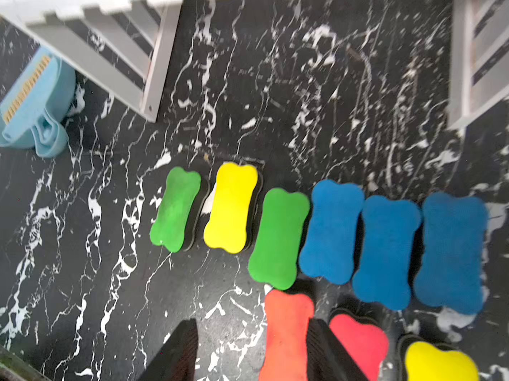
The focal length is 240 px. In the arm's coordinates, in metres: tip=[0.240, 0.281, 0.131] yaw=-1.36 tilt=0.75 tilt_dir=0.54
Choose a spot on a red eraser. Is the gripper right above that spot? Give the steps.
Red eraser: pixel (283, 380)
Going straight down, the gripper lands at: (290, 295)
Offset right in the image: about -0.007 m
Offset up in the image: about -0.055 m
Image right, in the arm's axes = (cos(yaw), sin(yaw)) = (cos(-1.36), sin(-1.36)) = (0.209, -0.978)
Image up, in the arm's axes = (-sin(yaw), cos(yaw)) = (0.978, 0.209)
Move = offset right * image right + offset up * image up = -0.007 * (0.209, -0.978) + (-0.055) * (0.978, 0.209) = (-0.055, -0.005) m
Target = tip + move = (0.240, 0.281) + (-0.055, -0.005) = (0.185, 0.276) m
Length of the move = sqrt((-0.055)^2 + (-0.005)^2) = 0.055 m
Lined up (within 0.02 m)? 0.055 >= 0.02, so no
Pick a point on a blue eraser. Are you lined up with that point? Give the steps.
Blue eraser: pixel (391, 219)
Going straight down, the gripper lands at: (290, 295)
Offset right in the image: about 0.075 m
Offset up in the image: about 0.053 m
Image right, in the arm's axes = (cos(yaw), sin(yaw)) = (cos(-1.36), sin(-1.36)) = (0.209, -0.978)
Image up, in the arm's axes = (-sin(yaw), cos(yaw)) = (0.978, 0.209)
Move = offset right * image right + offset up * image up = 0.075 * (0.209, -0.978) + 0.053 * (0.978, 0.209) = (0.068, -0.062) m
Target = tip + move = (0.240, 0.281) + (0.068, -0.062) = (0.308, 0.219) m
Length of the move = sqrt(0.068^2 + (-0.062)^2) = 0.092 m
Lined up (within 0.02 m)? 0.092 >= 0.02, so no
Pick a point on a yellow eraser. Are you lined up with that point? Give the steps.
Yellow eraser: pixel (235, 178)
Going straight down, the gripper lands at: (290, 295)
Offset right in the image: about -0.044 m
Offset up in the image: about 0.090 m
Image right, in the arm's axes = (cos(yaw), sin(yaw)) = (cos(-1.36), sin(-1.36)) = (0.209, -0.978)
Image up, in the arm's axes = (-sin(yaw), cos(yaw)) = (0.978, 0.209)
Move = offset right * image right + offset up * image up = -0.044 * (0.209, -0.978) + 0.090 * (0.978, 0.209) = (0.079, 0.062) m
Target = tip + move = (0.240, 0.281) + (0.079, 0.062) = (0.319, 0.343) m
Length of the move = sqrt(0.079^2 + 0.062^2) = 0.100 m
Lined up (within 0.02 m)? 0.100 >= 0.02, so no
